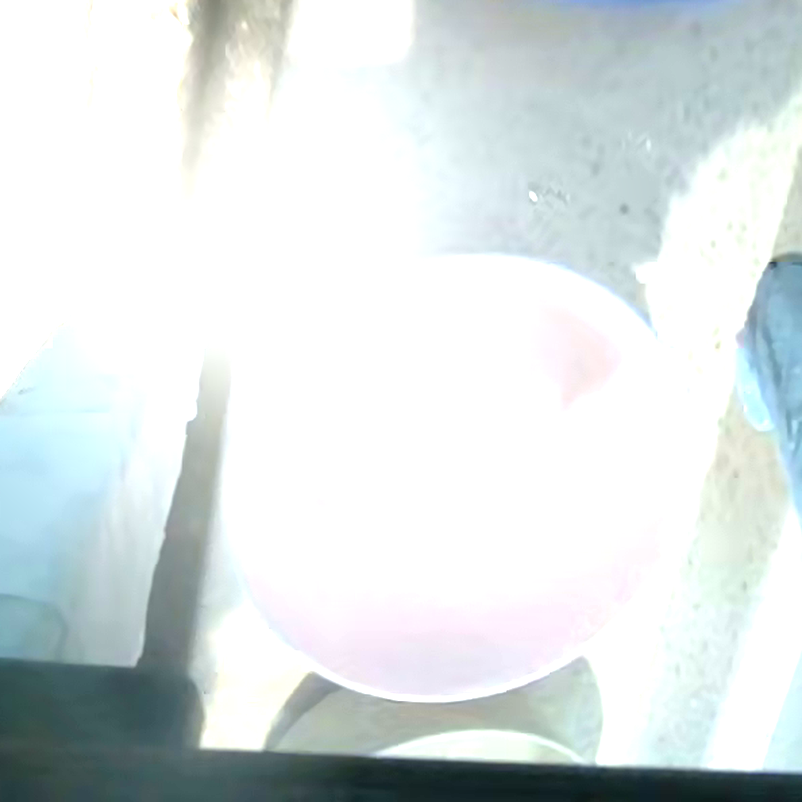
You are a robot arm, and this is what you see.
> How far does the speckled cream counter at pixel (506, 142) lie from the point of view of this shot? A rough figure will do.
0.24 meters
